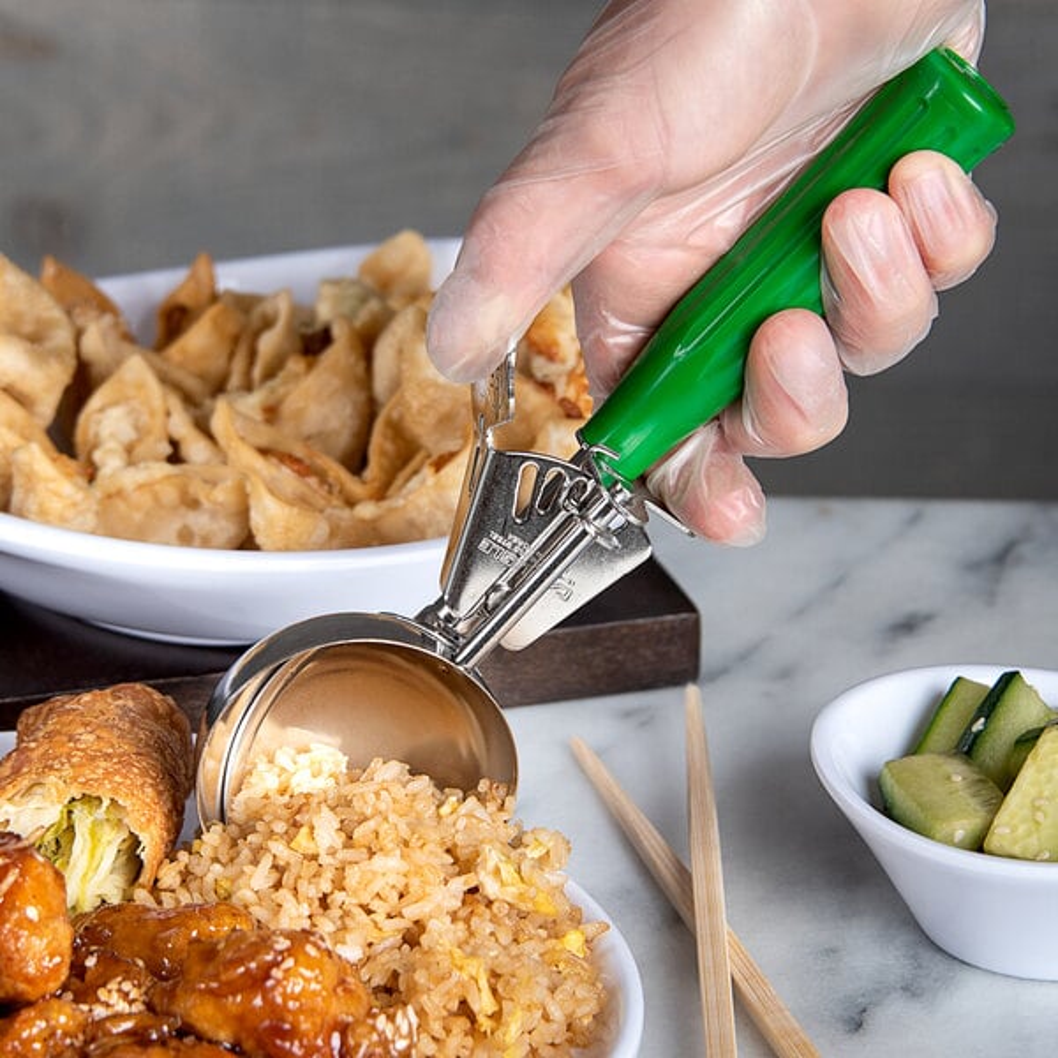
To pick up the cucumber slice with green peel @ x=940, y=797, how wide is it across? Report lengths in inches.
Approximately 1.1 in.
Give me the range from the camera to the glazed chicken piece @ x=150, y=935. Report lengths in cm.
Looks like 52.8 cm.
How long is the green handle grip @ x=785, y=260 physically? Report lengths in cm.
About 12.1 cm, I think.
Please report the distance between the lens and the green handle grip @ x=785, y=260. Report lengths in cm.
58.7 cm from the camera.
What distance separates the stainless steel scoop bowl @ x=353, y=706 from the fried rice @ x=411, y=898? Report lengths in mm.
roughly 68 mm
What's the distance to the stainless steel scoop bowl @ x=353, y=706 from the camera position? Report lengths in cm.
Around 60.5 cm.
